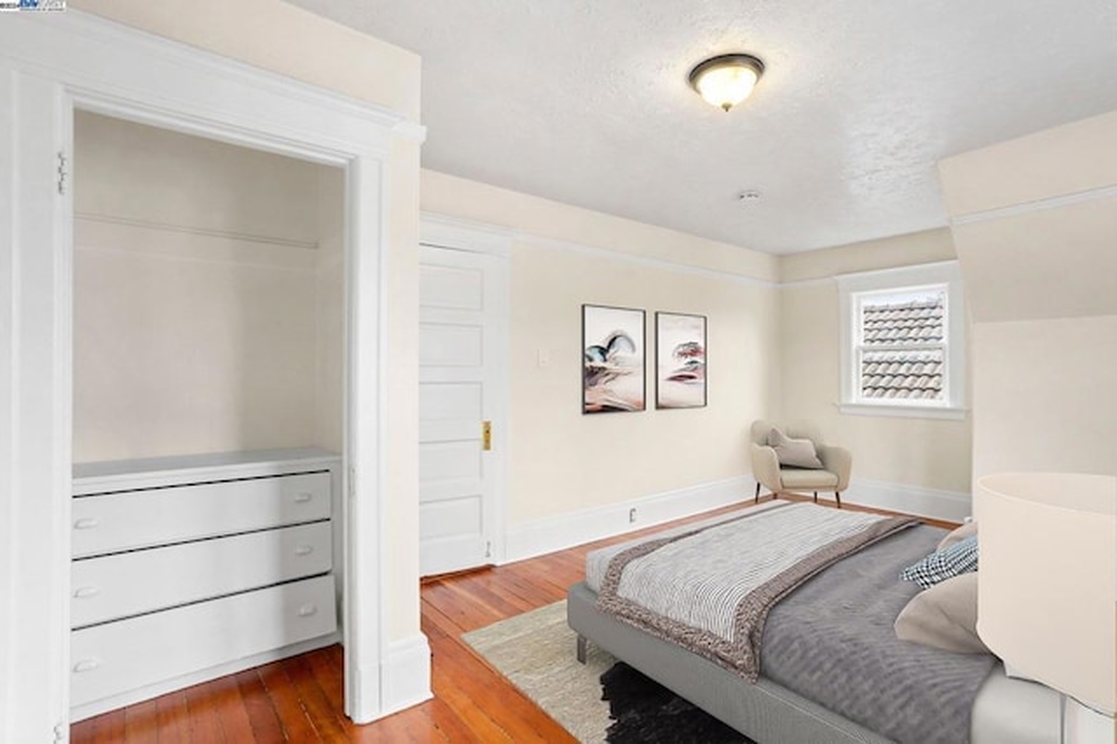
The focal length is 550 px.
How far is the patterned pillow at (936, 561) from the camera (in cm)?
206.2
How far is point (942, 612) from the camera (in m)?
1.65
